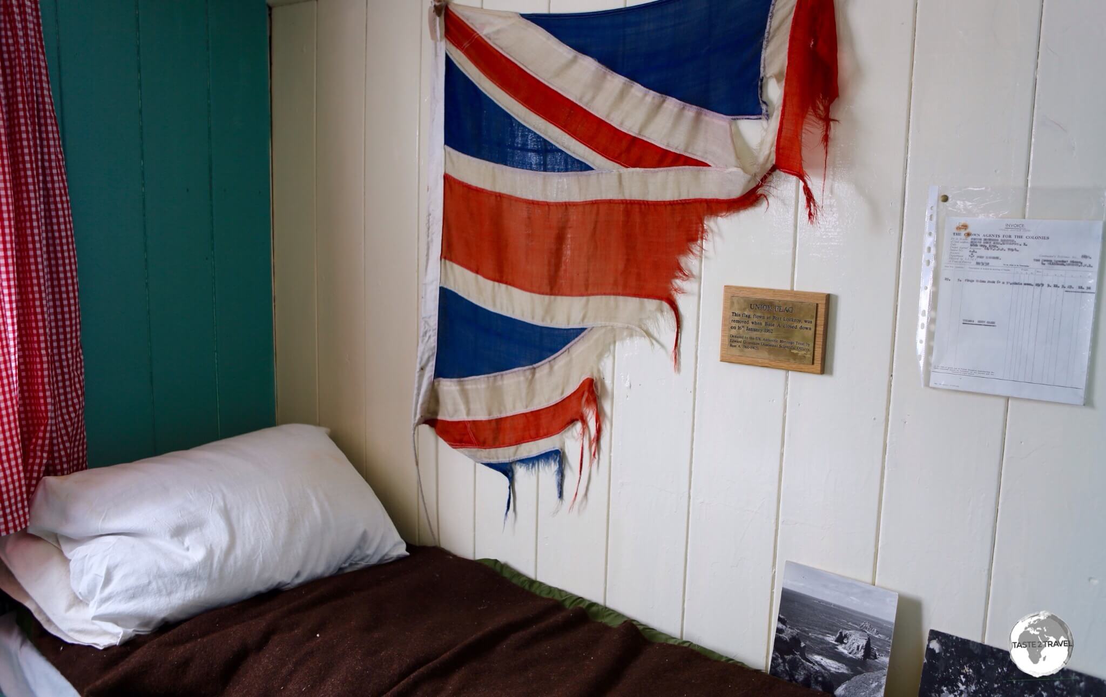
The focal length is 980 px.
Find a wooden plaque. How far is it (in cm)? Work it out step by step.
Pixel: (774, 328)
Edges: (722, 317), (824, 339)
Size in the image = √((824 − 722)² + (339 − 317)²) = 104 px
Actual size ≈ 15.5 cm
Distance = focal length × actual size / size in the image = 980 × 15.5 / 104 = 146.1 cm
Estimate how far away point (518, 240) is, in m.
1.723
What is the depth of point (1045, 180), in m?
1.266
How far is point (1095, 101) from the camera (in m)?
1.231
